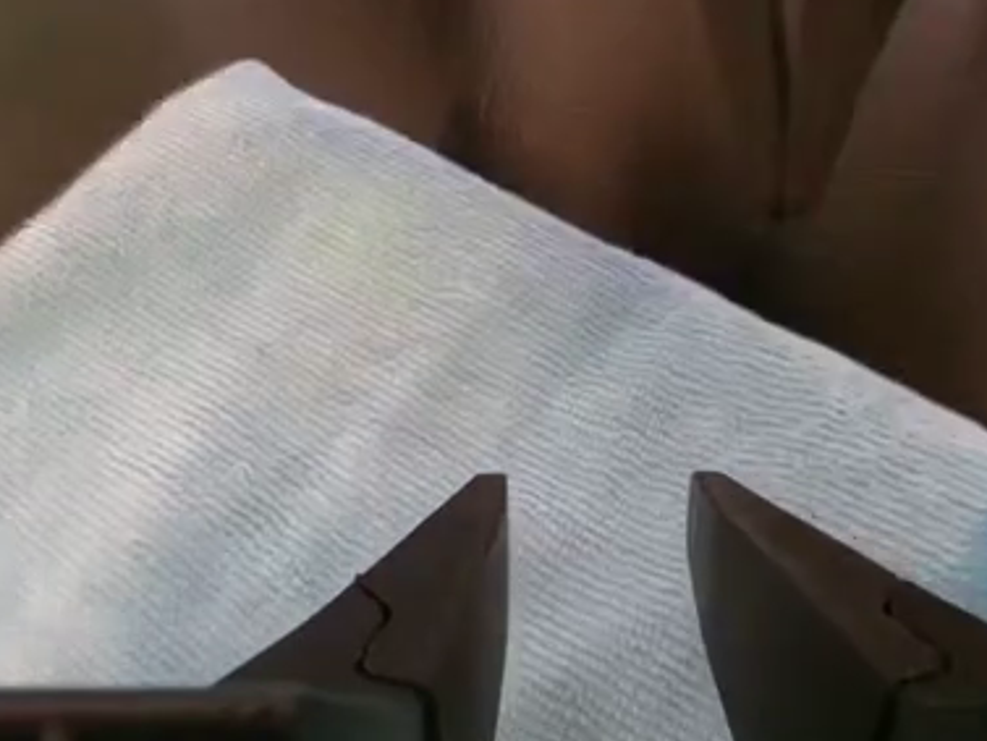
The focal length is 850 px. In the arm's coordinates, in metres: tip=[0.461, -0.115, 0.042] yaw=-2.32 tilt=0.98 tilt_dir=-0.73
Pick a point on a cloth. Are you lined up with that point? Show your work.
Cloth: at (289, 331)
Spot straight below the gripper: (591, 623)
Error right in the picture ~ -0.062 m
Error up in the picture ~ 0.064 m
Picture right, in the arm's axes = (cos(yaw), sin(yaw)) = (cos(-2.32), sin(-2.32)) = (-0.681, -0.732)
Picture up, in the arm's axes = (-sin(yaw), cos(yaw)) = (0.732, -0.681)
Move = error right * picture right + error up * picture up = -0.062 * (-0.681, -0.732) + 0.064 * (0.732, -0.681) = (0.089, 0.002) m
Target = tip + move = (0.461, -0.115) + (0.089, 0.002) = (0.550, -0.113) m
Length of the move = sqrt(0.089**2 + 0.002**2) = 0.089 m
Lined up (within 0.02 m)? 0.089 >= 0.02, so no
